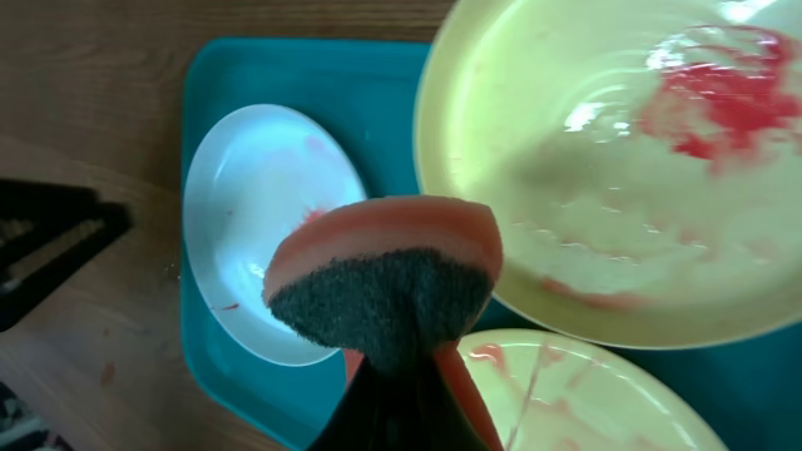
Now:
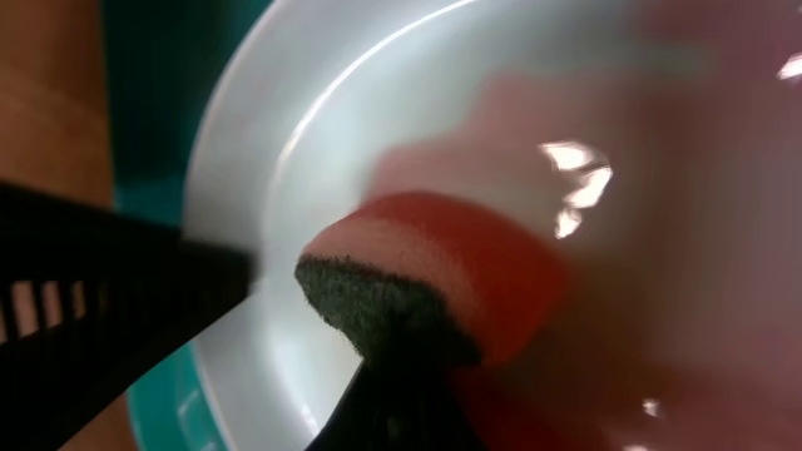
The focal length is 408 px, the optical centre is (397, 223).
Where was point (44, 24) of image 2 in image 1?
[145, 152]
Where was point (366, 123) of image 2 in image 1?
[271, 181]
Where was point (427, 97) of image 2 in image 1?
[286, 172]
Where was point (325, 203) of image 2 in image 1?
[261, 210]
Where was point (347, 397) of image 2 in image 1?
on the gripper
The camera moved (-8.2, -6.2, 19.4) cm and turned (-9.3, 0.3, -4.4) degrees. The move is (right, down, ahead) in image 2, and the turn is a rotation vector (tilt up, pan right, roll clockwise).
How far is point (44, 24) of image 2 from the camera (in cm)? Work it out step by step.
Match in image 1: (145, 152)
Lens distortion: small
Without the rotation = (145, 152) rotated by (9.3, -0.3, 4.4) degrees = (139, 60)
Shift in x = 139 − 44 = 95 px
Pixels from centre = 139 − 397 = -258 px
Depth = (focal length × move right − pixels from centre × move ahead) ÷ shift = (408 × (-8.2) − (-258) × 19.4) ÷ 95 = (-3345.6 − (-5005.2)) ÷ 95 = 1659.6 ÷ 95 = 17.5 cm
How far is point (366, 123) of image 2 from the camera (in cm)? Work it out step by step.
Match in image 1: (271, 181)
Lens distortion: small
Without the rotation = (271, 181) rotated by (9.3, -0.3, 4.4) degrees = (271, 102)
Shift in x = 271 − 366 = -95 px
Pixels from centre = 271 − 397 = -126 px
Depth = (focal length × move right − pixels from centre × move ahead) ÷ shift = (408 × (-8.2) − (-126) × 19.4) ÷ (-95) = (-3345.6 − (-2444.4)) ÷ (-95) = -901.2 ÷ (-95) = 9.5 cm
